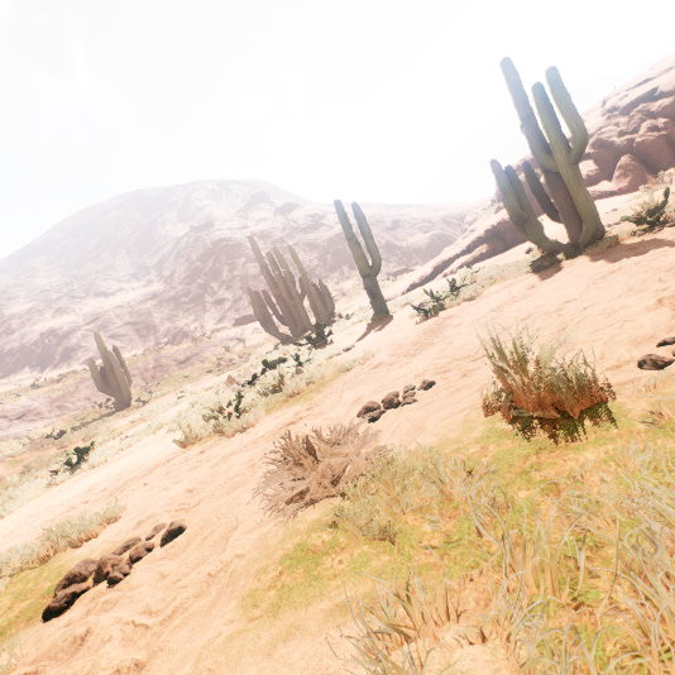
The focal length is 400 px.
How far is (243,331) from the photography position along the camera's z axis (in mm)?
33482

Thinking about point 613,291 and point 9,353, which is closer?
point 613,291

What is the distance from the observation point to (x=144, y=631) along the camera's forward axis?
1899 millimetres

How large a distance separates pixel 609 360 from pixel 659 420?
894 mm

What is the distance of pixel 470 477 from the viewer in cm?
184

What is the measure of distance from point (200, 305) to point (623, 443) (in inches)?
2136

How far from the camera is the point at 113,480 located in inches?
229

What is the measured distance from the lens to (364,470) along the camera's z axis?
226 cm

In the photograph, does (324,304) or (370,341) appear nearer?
(370,341)

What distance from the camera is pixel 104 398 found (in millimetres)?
25437

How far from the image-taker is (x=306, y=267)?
50.9 meters

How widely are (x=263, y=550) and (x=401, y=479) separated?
2.65 feet

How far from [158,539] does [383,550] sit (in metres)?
2.00

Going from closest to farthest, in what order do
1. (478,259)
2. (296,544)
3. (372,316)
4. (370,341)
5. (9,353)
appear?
(296,544) → (370,341) → (372,316) → (478,259) → (9,353)

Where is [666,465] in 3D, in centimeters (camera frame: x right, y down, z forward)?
(117, 45, 143)

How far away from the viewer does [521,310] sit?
497cm

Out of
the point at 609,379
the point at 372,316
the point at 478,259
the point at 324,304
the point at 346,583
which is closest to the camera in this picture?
the point at 346,583

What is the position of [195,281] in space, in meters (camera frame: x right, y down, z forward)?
(-19.89, -7.98, 56.67)

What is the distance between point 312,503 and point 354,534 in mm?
534

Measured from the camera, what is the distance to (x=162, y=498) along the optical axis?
3844 mm

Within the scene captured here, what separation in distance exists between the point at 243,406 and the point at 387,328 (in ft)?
13.2

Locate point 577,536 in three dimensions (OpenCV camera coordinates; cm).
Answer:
(77, 63, 130)

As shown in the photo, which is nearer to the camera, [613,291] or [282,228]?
[613,291]
